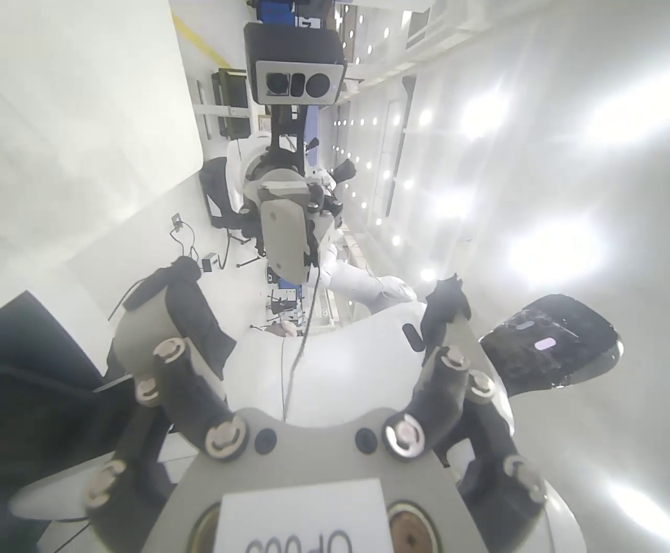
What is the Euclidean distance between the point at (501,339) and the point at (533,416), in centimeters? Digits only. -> 439.9
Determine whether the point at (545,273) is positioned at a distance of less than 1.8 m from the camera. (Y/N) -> N
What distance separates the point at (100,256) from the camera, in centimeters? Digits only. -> 109.1
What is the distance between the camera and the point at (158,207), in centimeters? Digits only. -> 155.5
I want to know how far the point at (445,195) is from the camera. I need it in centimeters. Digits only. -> 475.5
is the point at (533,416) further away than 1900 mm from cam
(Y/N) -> Y
